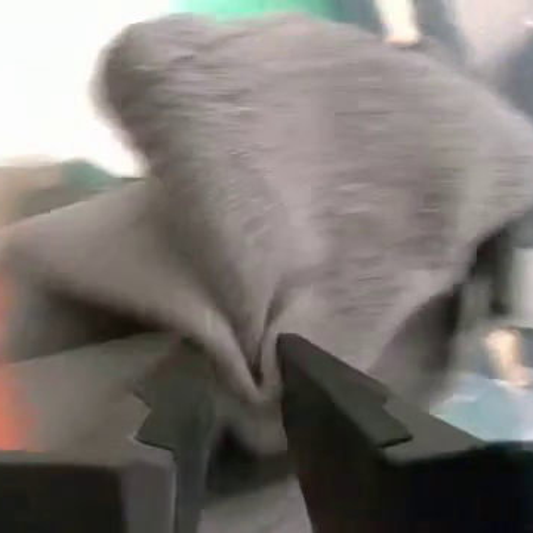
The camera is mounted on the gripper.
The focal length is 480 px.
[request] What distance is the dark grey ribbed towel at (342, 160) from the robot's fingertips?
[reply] Distance is 3.1 in.
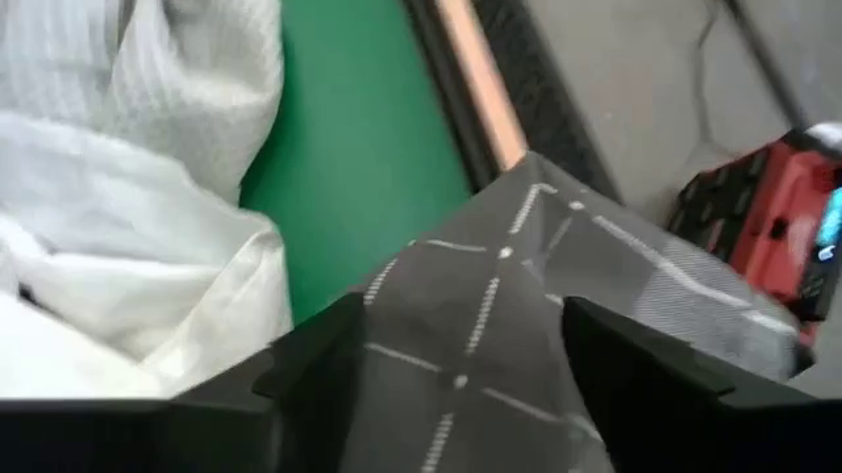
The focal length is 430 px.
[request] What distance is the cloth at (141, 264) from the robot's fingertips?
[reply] Distance is 7.1 in.
